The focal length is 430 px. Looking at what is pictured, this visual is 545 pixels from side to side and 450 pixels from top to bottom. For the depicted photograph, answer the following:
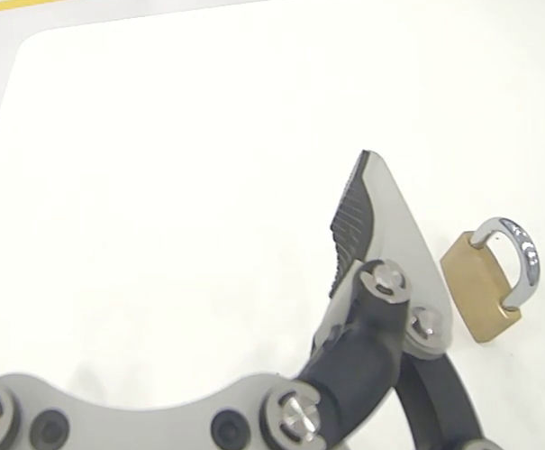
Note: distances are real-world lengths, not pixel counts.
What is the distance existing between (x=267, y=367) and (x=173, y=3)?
70.47 inches

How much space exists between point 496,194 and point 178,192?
199mm

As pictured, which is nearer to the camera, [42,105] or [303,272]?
[303,272]

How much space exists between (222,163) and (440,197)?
138mm

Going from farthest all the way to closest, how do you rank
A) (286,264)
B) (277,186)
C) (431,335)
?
(277,186) > (286,264) > (431,335)

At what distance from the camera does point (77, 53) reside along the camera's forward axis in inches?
14.32

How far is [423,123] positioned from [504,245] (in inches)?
3.85

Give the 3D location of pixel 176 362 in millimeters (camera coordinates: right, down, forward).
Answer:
(-50, 72, 238)

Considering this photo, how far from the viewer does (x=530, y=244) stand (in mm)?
219

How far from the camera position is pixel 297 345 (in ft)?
0.821

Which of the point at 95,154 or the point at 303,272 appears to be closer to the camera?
the point at 303,272

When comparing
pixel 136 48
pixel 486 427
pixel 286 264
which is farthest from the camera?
pixel 136 48

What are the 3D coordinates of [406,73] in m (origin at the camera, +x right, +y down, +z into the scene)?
(0.108, -0.121, 0.366)

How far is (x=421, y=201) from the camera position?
30.3 cm

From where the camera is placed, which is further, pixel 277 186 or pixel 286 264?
pixel 277 186

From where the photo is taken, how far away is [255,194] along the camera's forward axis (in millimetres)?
297

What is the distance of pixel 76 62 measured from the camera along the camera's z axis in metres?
0.357

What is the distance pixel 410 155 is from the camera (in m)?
0.322

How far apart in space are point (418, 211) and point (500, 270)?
0.065 meters

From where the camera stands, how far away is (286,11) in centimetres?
40.6

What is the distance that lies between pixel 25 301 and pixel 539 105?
1.245ft

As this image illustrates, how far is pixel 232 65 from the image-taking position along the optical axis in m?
0.364

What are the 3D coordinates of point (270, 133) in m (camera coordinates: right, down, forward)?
(0.000, -0.067, 0.326)
